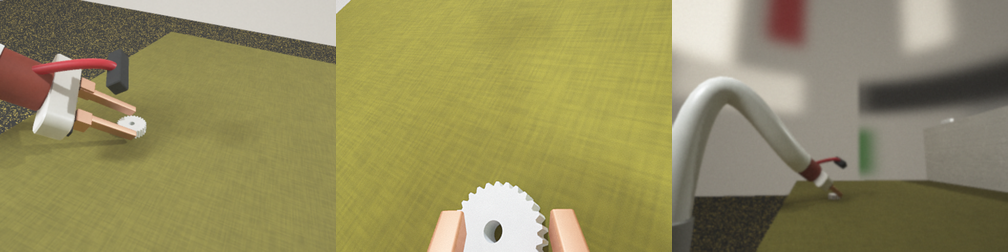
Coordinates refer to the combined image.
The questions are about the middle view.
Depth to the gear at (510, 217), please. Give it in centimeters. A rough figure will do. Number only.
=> 12
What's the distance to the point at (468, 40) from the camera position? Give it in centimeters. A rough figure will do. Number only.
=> 27
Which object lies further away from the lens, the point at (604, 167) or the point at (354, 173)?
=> point at (354, 173)
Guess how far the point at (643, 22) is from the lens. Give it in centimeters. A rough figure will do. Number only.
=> 18
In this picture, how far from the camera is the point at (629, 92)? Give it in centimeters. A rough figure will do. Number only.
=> 15
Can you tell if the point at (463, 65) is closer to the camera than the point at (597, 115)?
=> no
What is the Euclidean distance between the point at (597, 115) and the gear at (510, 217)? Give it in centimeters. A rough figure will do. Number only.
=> 9
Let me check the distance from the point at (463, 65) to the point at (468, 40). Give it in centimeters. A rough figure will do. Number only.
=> 5
